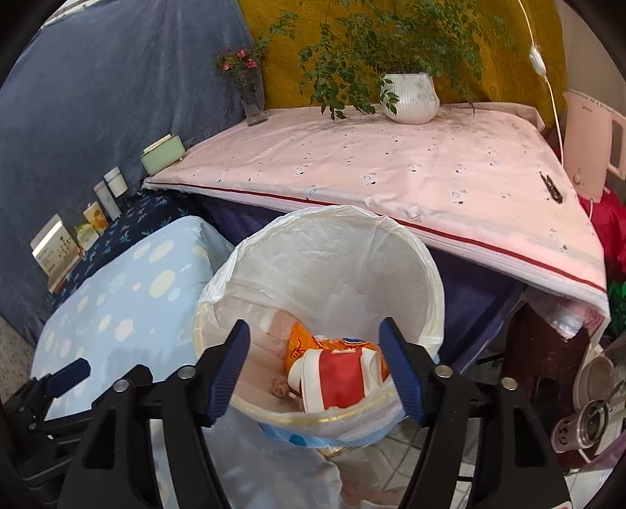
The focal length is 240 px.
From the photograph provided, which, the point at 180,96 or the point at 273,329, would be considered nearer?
the point at 273,329

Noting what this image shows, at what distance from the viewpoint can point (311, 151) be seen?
1.514 feet

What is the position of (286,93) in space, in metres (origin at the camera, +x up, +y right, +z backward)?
(0.815, -0.137, -0.955)

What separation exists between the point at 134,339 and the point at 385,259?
347 millimetres

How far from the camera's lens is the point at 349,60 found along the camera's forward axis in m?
0.440

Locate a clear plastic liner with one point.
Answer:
(415,274)

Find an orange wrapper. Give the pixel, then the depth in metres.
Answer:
(299,345), 0.349 metres

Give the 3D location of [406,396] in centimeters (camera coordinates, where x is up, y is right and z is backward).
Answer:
(-4.9, 3.4, -7.6)

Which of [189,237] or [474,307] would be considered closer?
[189,237]

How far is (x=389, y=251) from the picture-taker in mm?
277

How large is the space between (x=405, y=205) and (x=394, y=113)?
402 mm

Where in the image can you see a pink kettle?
(587,149)

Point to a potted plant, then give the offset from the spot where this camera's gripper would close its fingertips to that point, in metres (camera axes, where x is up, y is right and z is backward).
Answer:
(411,98), offset (0.427, 0.228, -0.314)

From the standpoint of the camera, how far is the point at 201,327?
22.2 cm

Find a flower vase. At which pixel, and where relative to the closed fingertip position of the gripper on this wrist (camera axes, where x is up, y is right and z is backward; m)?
(252, 102), offset (0.782, -0.287, -0.789)

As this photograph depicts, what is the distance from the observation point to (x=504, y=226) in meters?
0.193

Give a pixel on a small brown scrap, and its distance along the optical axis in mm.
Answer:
[280,388], 294 mm

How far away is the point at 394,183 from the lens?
29.4 cm

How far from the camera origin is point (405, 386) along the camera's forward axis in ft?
0.256

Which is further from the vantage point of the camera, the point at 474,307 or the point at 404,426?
the point at 404,426

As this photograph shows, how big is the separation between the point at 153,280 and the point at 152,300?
4.7 centimetres

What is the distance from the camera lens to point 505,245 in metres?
0.184

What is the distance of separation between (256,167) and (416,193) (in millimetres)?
307
